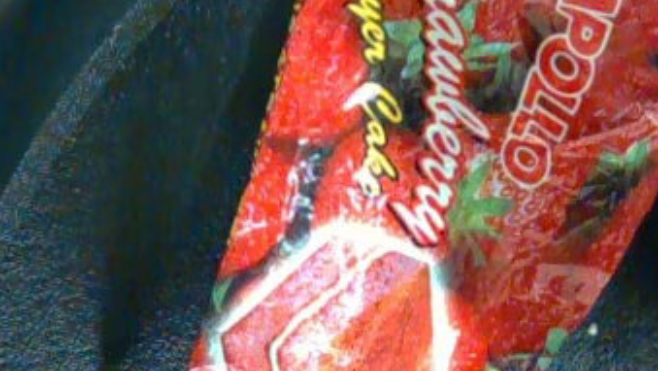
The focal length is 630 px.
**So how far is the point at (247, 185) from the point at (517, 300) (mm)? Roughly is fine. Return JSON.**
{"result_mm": 44}

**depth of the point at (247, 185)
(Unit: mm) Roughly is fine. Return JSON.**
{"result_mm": 97}

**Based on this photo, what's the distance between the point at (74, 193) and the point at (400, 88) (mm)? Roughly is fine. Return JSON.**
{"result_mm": 57}

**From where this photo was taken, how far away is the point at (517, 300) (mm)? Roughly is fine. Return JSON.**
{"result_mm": 93}

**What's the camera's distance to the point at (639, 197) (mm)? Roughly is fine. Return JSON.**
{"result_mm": 90}

